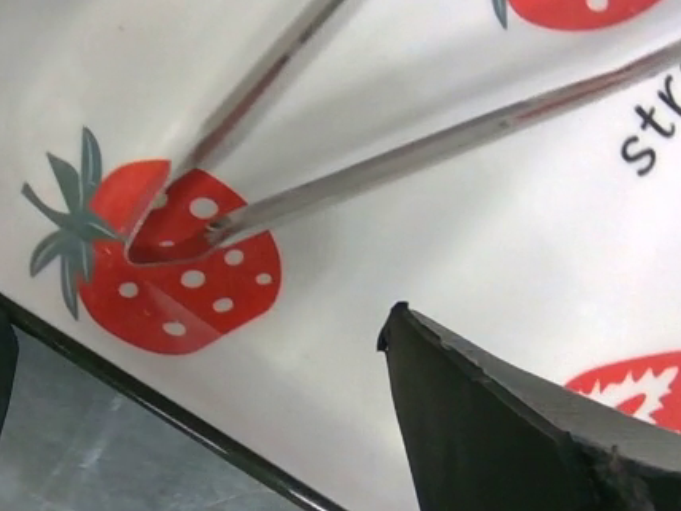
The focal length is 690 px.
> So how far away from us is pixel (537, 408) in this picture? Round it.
10 cm.
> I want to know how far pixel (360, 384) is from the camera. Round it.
18 cm.
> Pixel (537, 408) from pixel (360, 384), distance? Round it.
9 cm.
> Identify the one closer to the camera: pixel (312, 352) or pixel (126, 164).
Pixel (126, 164).
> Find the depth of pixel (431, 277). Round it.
19 cm.
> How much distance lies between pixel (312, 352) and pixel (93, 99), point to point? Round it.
8 cm.
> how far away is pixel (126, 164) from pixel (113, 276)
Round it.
3 cm.
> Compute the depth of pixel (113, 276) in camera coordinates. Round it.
16 cm.
